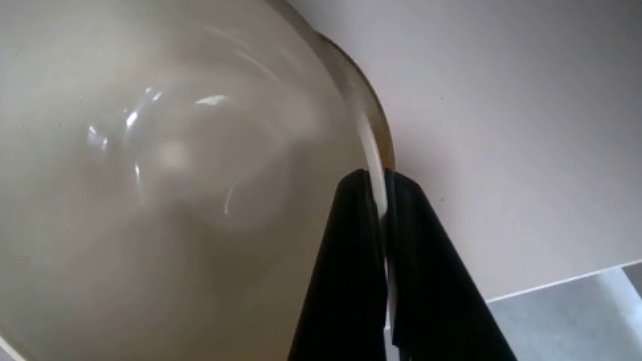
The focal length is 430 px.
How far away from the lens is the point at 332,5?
0.205m

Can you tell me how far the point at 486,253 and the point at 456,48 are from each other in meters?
0.089

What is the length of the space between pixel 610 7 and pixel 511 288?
12.0cm

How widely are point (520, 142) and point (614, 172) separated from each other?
0.037 m

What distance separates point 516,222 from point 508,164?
24mm

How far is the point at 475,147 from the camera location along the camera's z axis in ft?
0.589

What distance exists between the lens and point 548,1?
0.173 m

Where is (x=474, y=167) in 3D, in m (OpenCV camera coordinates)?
(0.065, -0.006, 0.179)

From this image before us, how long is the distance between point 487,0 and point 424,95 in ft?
0.156

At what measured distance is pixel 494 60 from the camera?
0.179 metres

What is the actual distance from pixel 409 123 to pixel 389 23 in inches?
1.84

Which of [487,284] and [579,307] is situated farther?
[579,307]

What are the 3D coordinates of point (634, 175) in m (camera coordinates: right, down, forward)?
(0.123, -0.002, 0.161)

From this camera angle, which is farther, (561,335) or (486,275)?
(561,335)

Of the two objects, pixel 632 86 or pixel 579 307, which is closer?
pixel 632 86

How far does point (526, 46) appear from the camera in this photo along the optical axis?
6.87 inches

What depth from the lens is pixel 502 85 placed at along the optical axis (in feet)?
0.581

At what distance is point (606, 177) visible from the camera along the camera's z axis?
164 millimetres

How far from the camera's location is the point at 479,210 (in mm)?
178

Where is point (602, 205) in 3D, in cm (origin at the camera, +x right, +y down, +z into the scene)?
(11.2, 1.0, 16.4)

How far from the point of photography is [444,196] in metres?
0.182
